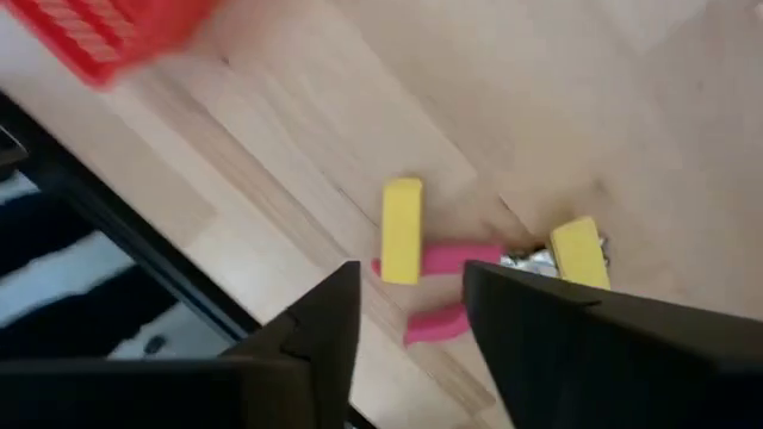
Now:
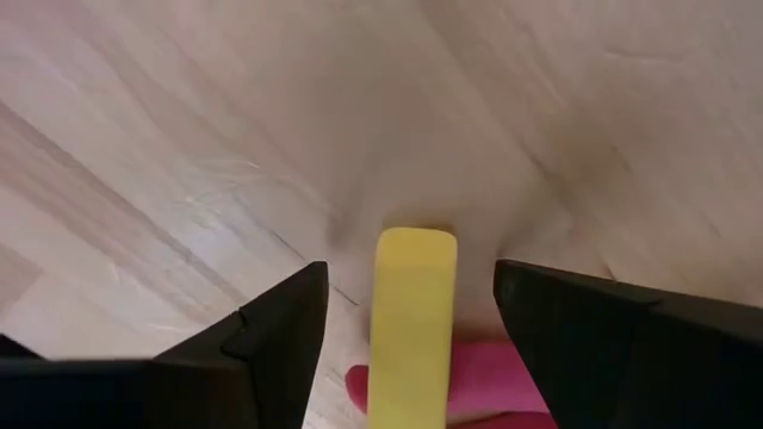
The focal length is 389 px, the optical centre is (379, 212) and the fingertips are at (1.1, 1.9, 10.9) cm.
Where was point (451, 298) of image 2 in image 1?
[418, 218]
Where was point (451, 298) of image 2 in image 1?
[418, 218]
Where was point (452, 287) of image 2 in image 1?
[419, 209]
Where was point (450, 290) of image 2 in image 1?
[417, 213]
